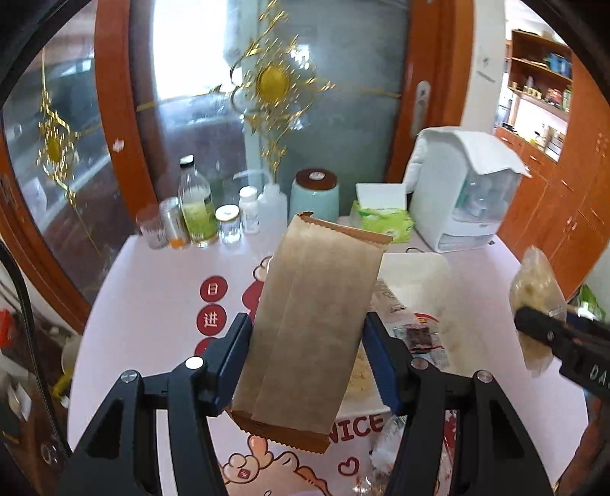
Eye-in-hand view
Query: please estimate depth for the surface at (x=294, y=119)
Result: Close to 43.2 cm.
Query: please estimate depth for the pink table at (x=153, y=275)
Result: Close to 42.7 cm.
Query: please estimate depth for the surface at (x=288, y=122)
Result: Close to 43.3 cm.
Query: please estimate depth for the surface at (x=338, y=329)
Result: Close to 10.6 cm.
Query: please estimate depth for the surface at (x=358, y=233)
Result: Close to 12.1 cm.
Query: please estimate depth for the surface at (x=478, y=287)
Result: Close to 43.2 cm.
